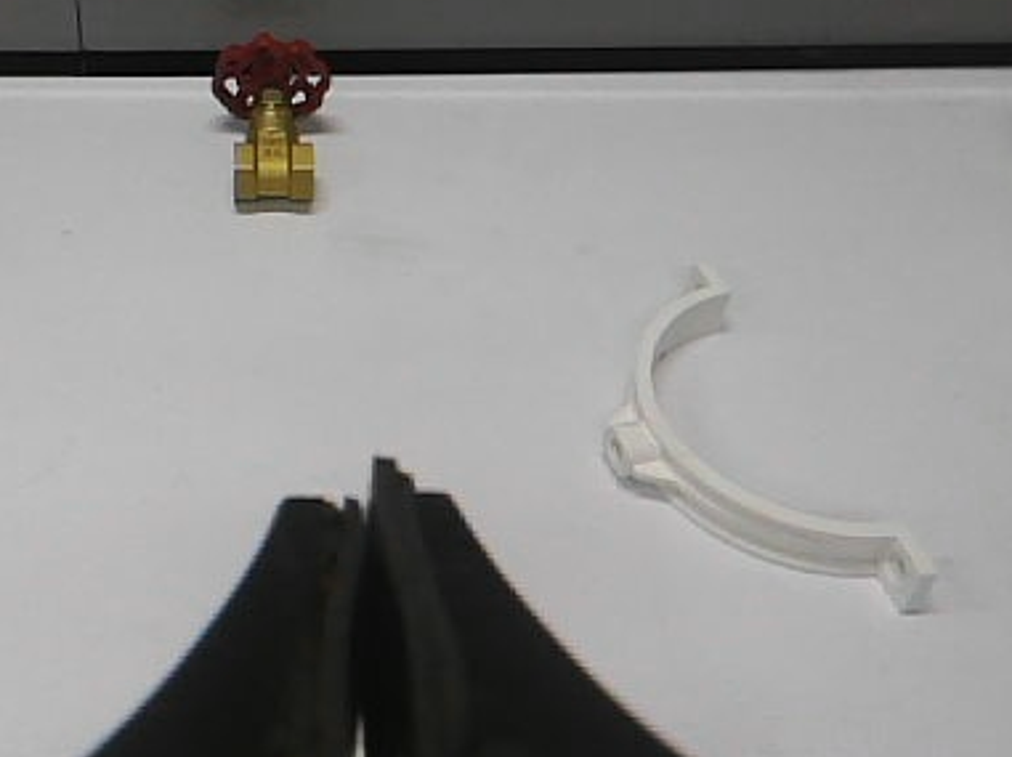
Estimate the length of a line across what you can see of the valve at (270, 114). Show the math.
True size ≈ 7.3 cm
Opposite edges: (270, 35), (270, 208)
Apparent size = 208 - 35 = 173 px
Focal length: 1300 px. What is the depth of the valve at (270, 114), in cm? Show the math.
Distance = focal length · true size / apparent size = 1300 · 7.3 / 173 = 54.9 cm
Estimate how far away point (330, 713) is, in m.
0.083
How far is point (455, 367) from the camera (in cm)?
48.2
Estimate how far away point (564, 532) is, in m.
0.427
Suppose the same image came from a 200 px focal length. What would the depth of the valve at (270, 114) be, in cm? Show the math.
Distance = focal length · true size / apparent size = 200 · 7.3 / 173 = 8.4 cm
